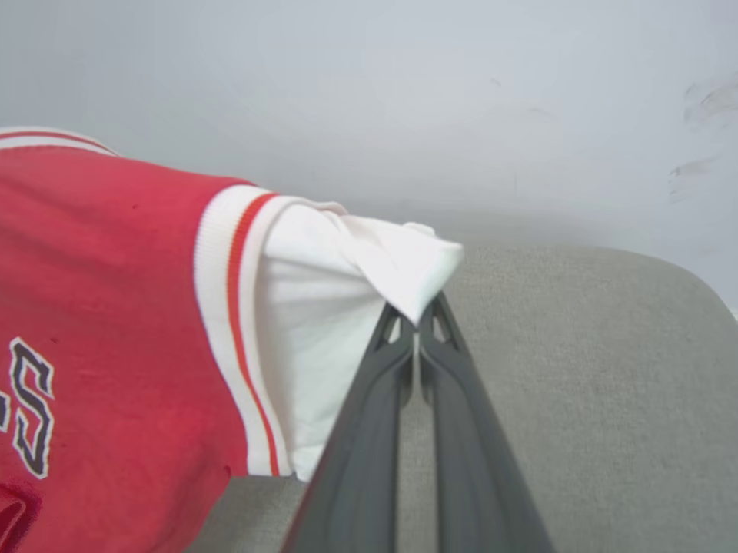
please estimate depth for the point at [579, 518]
Estimated at 21.7 cm.
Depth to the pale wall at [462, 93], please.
39.3 cm, roughly.
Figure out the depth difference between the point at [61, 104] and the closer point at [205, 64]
Something like 6.8 cm.
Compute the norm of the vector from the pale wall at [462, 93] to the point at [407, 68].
Straight line: 6.4 cm.
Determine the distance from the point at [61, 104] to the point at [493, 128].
Just about 52.9 cm.
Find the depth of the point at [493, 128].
Estimated at 41.8 cm.
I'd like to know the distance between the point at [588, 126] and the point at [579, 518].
Straight line: 38.7 cm.
